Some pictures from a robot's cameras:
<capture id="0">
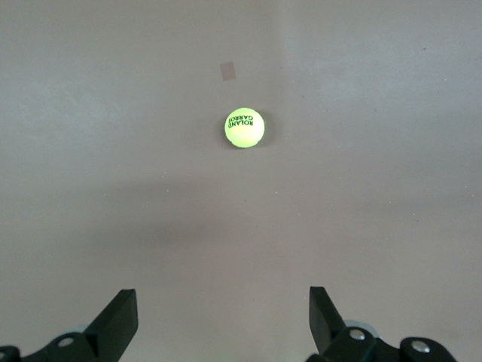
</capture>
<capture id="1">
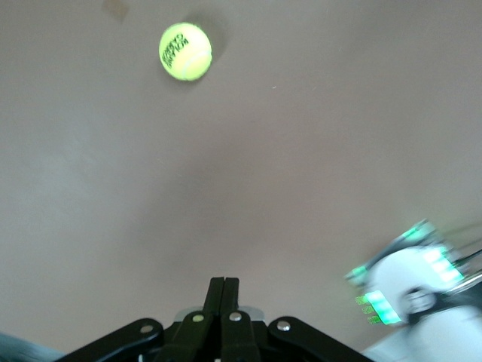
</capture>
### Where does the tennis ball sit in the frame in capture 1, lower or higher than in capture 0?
higher

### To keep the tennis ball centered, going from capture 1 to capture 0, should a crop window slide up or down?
down

